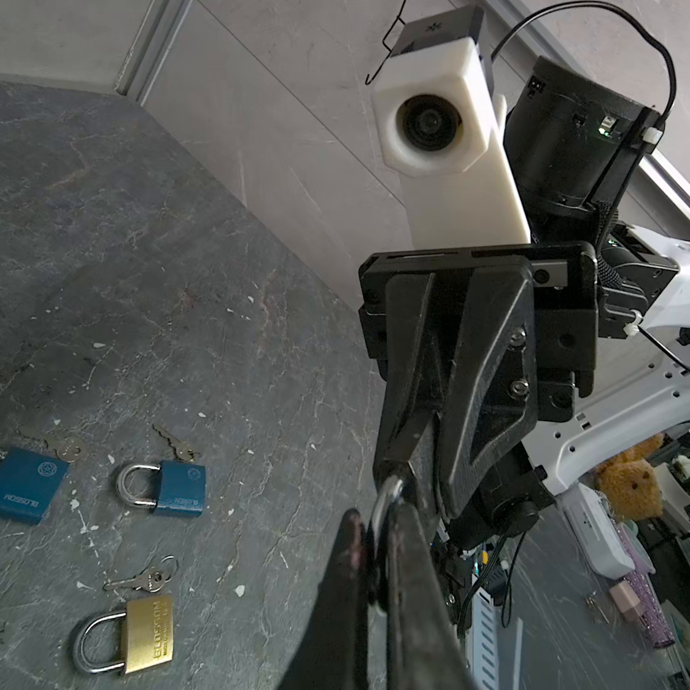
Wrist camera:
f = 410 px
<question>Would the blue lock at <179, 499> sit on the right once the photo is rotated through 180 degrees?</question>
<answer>Yes.</answer>
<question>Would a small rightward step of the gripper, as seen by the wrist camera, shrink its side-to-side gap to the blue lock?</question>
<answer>No.</answer>
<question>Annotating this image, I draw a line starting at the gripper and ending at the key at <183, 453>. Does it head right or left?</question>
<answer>Left.</answer>
